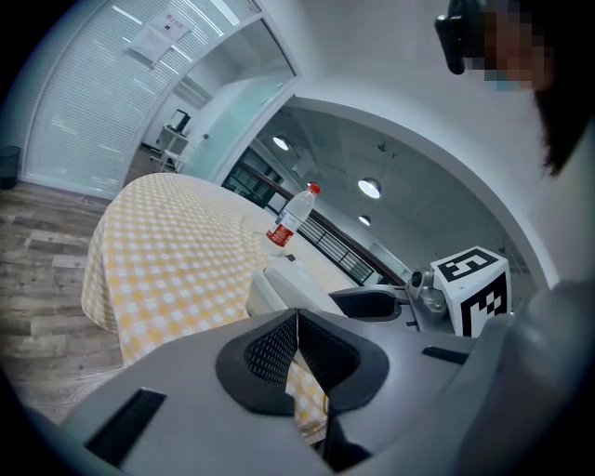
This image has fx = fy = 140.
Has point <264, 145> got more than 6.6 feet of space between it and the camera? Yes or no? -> Yes.
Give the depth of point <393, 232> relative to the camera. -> 15.6 feet.
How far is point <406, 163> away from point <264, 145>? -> 14.2 feet.
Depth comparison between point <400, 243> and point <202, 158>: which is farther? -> Point <400, 243>.
